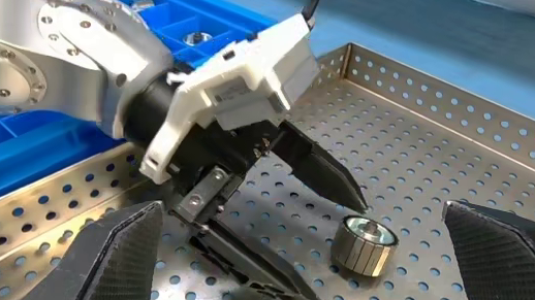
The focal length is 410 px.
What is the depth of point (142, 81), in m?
0.20
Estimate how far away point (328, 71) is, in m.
0.40
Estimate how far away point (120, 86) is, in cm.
19.9
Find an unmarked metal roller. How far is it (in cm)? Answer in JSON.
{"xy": [363, 245], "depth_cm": 22.6}
